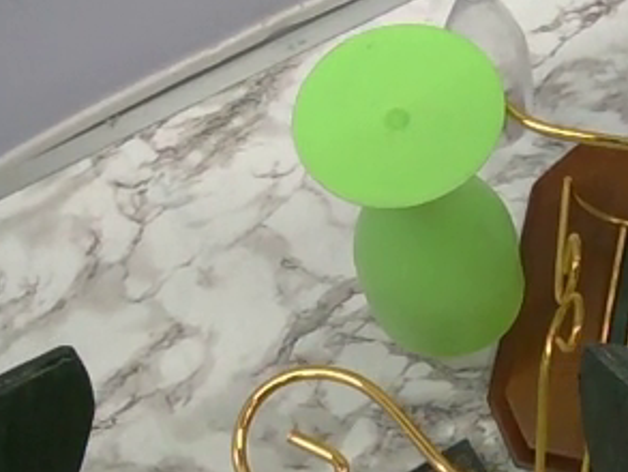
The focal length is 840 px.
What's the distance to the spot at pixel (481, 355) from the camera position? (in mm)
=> The camera is 528 mm from the spot at pixel (481, 355).
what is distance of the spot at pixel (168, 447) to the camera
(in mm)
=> The depth is 561 mm.
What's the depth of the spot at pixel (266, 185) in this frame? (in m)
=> 0.614 m from the camera.
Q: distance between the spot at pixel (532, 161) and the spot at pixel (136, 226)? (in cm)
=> 29.0 cm
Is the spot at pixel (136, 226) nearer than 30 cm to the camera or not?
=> no
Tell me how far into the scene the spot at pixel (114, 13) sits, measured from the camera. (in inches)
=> About 24.2 in.
